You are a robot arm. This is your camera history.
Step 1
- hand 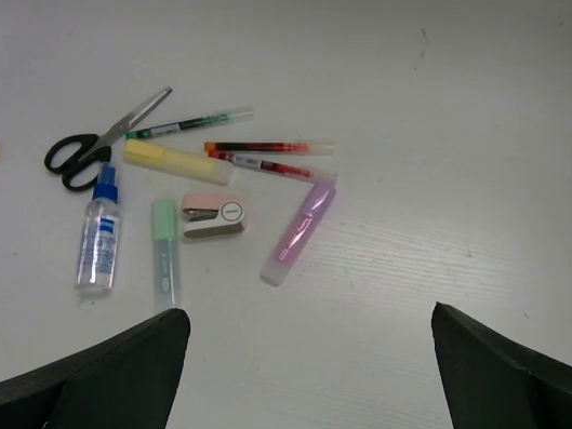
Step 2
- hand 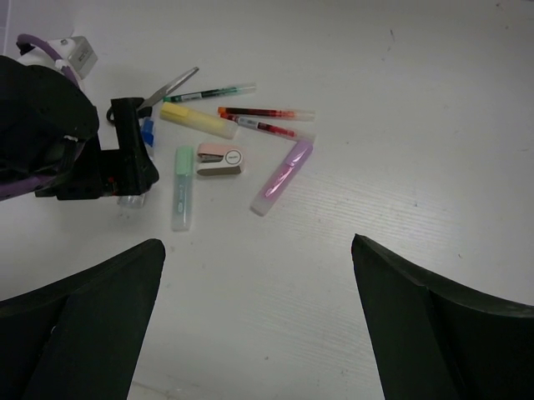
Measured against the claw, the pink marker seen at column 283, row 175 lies right.
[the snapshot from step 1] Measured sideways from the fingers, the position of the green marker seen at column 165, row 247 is 0.153m to the left.
